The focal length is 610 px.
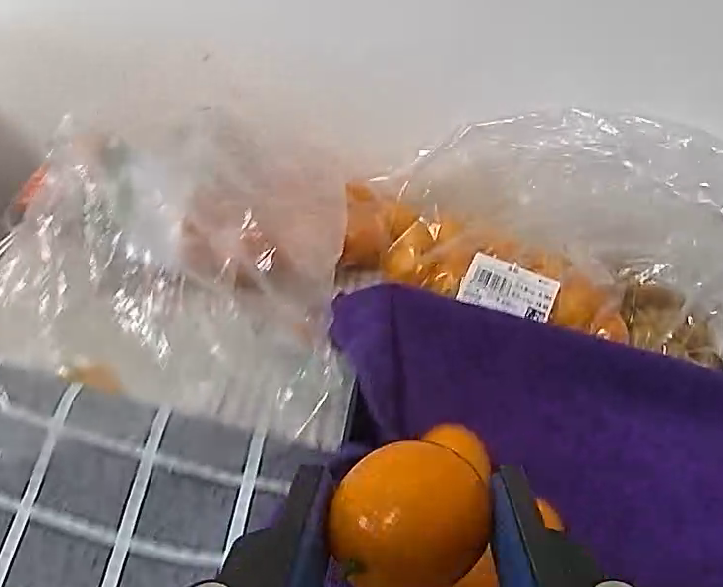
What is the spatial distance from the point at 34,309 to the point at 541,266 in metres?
0.296

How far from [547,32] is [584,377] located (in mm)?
245

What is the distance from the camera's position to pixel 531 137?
0.370 meters

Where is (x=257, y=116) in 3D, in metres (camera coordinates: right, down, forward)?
(-0.080, -0.135, 0.443)

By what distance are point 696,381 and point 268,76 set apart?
14.20 inches

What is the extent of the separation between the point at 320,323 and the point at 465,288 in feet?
0.384

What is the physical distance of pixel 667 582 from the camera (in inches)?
8.88

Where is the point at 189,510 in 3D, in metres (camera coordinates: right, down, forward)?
(-0.068, 0.083, 0.219)

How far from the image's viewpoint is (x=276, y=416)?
10.32 inches

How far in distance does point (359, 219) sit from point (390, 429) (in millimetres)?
181

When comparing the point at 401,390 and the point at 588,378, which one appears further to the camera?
the point at 588,378

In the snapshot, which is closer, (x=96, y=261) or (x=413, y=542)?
(x=413, y=542)

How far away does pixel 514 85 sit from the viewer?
1.350 feet

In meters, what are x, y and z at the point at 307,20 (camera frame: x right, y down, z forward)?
(-0.041, -0.196, 0.403)

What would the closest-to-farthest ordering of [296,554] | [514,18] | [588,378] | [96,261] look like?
[296,554] < [96,261] < [588,378] < [514,18]

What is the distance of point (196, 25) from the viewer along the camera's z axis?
411 mm

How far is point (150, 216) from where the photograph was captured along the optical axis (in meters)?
0.293

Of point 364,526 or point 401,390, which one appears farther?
point 401,390

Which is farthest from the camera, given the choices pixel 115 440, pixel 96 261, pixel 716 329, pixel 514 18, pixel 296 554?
pixel 514 18

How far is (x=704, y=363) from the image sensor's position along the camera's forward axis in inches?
13.49

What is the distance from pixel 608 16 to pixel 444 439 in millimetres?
327

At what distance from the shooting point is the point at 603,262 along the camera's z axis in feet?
1.314

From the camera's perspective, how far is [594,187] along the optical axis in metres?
0.396
